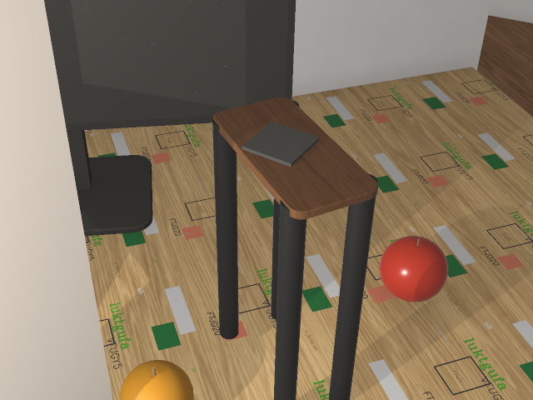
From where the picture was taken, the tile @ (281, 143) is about 63.6cm away.
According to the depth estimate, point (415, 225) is 99.3cm from the camera.
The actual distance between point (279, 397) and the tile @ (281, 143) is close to 24.5cm.
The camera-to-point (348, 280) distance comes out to 65.6cm.
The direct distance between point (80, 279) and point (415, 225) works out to 54.1cm.
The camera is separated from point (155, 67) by 92.2cm.
